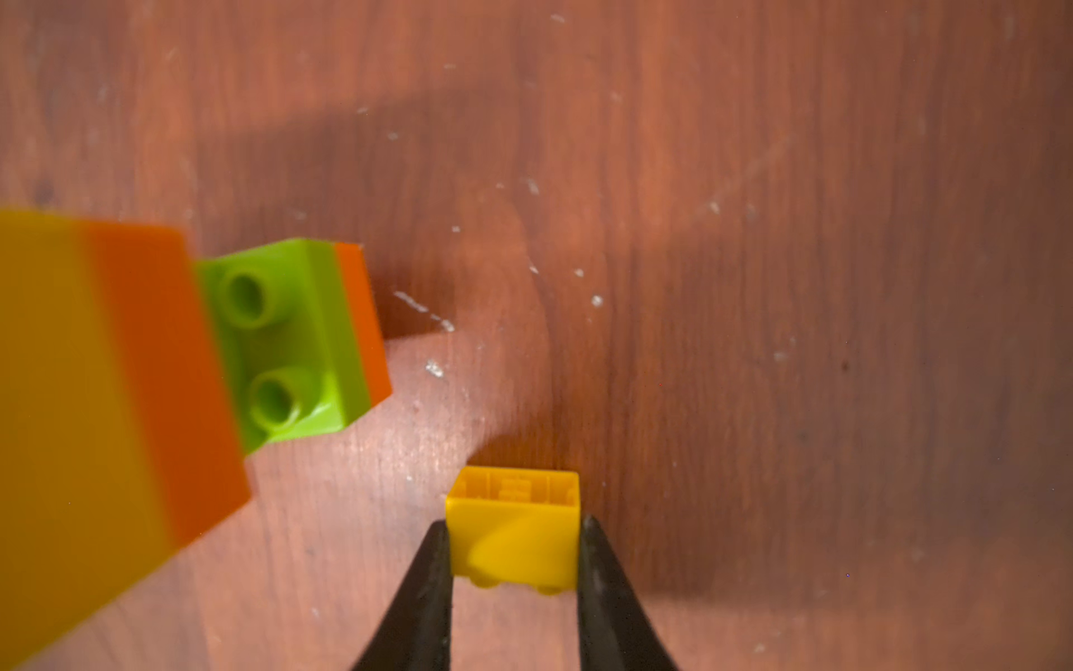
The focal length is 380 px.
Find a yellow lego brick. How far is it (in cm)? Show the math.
Location: (512, 509)
Edges: (447, 526), (579, 533)
Apparent size = √((579 - 447)² + (533 - 526)²) = 132 px
True size ≈ 2.9 cm
Depth = focal length · true size / apparent size = 380 · 2.9 / 132 = 8.3 cm
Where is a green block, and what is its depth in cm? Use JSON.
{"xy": [273, 292], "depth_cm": 5.7}
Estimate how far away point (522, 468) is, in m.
0.098
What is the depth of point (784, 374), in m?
0.087
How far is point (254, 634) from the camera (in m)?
0.118
